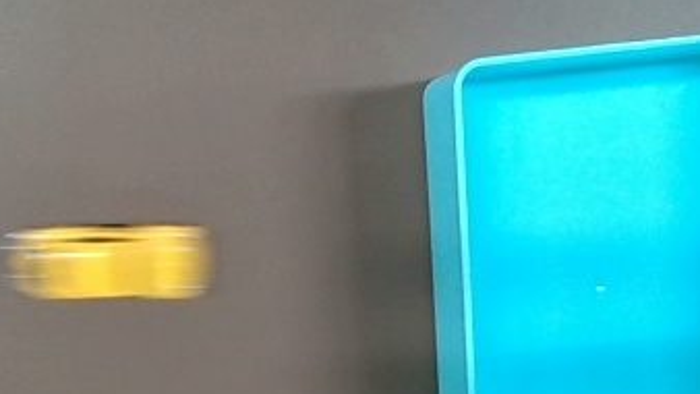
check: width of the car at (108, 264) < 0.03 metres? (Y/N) N.
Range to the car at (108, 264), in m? 0.520 metres.
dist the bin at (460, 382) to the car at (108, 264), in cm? 23.0 centimetres.
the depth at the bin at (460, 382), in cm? 44.2 centimetres.
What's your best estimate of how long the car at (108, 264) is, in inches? 5.2 inches.
